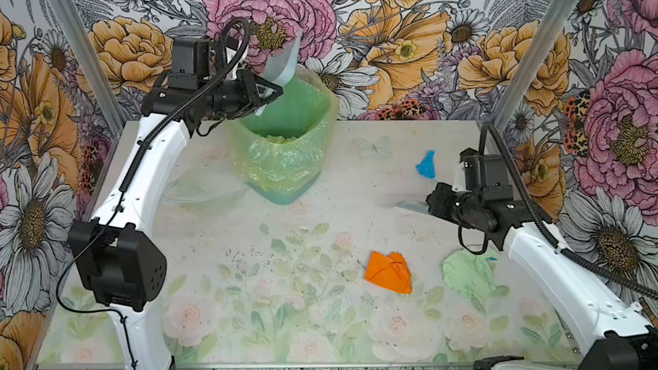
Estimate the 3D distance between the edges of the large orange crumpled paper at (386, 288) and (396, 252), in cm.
8.8
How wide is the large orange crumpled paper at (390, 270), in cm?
10.4
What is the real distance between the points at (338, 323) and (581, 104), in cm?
75.6
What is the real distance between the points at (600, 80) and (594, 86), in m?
0.017
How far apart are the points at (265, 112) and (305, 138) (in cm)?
13.0
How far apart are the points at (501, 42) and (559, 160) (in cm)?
34.4
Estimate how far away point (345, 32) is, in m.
1.035
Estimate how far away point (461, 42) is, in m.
1.064
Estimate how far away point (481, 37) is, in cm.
105.3
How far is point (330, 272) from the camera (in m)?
0.925
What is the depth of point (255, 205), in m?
1.045
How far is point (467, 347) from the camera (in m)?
0.825
